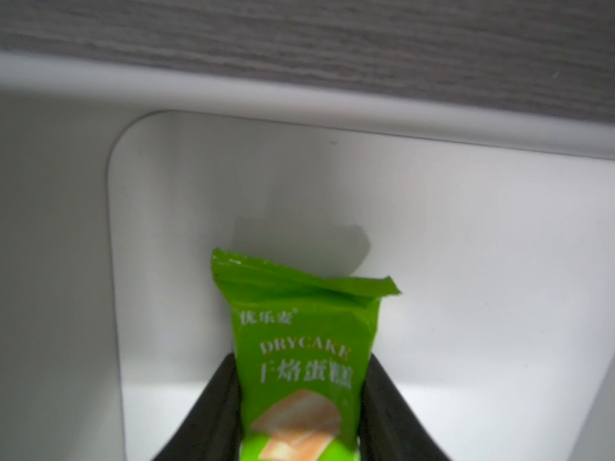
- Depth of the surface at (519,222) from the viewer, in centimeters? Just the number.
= 9.0
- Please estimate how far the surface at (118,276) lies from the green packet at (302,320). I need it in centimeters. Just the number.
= 6.3
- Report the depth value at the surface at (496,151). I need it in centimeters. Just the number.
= 8.2
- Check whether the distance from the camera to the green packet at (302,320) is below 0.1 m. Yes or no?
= yes
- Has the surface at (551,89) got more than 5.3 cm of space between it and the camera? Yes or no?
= yes
